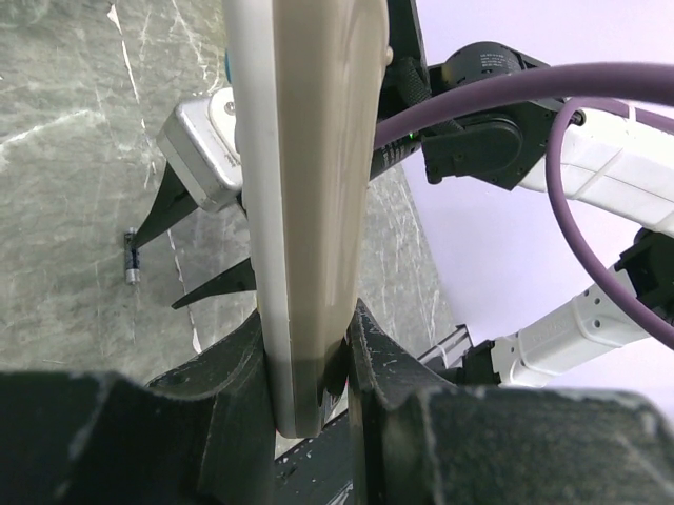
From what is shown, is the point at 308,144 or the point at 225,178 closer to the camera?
the point at 308,144

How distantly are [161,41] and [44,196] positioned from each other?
0.22 meters

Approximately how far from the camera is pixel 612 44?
26.94 inches

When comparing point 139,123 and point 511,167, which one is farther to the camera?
point 139,123

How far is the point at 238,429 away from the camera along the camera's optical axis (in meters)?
0.07

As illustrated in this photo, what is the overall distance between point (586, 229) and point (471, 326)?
28.5 cm

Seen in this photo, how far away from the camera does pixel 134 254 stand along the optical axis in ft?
1.01

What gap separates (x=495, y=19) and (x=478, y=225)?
1.294 feet

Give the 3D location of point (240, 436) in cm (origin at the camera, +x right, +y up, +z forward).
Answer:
(-1.5, -2.9, 6.7)

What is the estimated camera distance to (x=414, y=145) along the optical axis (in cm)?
26.8

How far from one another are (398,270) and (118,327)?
477 millimetres

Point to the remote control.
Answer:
[305,158]

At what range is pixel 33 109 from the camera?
0.928ft

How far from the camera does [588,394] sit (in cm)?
3.2

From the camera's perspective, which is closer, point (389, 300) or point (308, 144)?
point (308, 144)

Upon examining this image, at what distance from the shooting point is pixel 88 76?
32.6 centimetres

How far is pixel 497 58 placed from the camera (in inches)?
9.56

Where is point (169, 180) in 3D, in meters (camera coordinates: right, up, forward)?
(-0.101, 0.046, 0.250)
